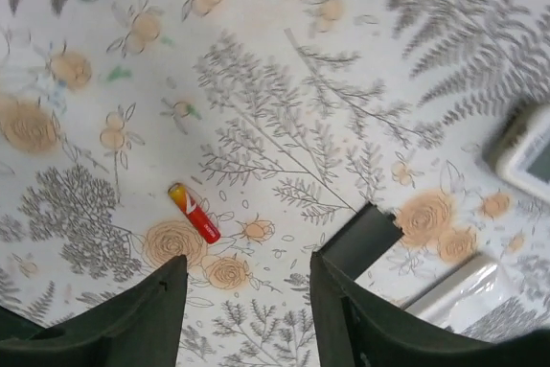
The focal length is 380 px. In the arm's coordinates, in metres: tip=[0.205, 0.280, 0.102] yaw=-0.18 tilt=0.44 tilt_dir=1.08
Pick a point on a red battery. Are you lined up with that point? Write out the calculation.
Red battery: at (178, 193)
Where the gripper would land: (229, 182)
Error right in the image: about -0.031 m
Error up in the image: about -0.003 m
Image right, in the arm's axes = (cos(yaw), sin(yaw)) = (cos(-0.18), sin(-0.18)) = (0.984, -0.179)
Image up, in the arm's axes = (-sin(yaw), cos(yaw)) = (0.179, 0.984)
Move = error right * image right + error up * image up = -0.031 * (0.984, -0.179) + (-0.003) * (0.179, 0.984) = (-0.031, 0.003) m
New position = tip + move = (0.205, 0.280) + (-0.031, 0.003) = (0.174, 0.283) m
Distance to move = sqrt((-0.031)^2 + 0.003^2) = 0.031 m
Lined up (within 0.02 m)? 0.031 >= 0.02, so no
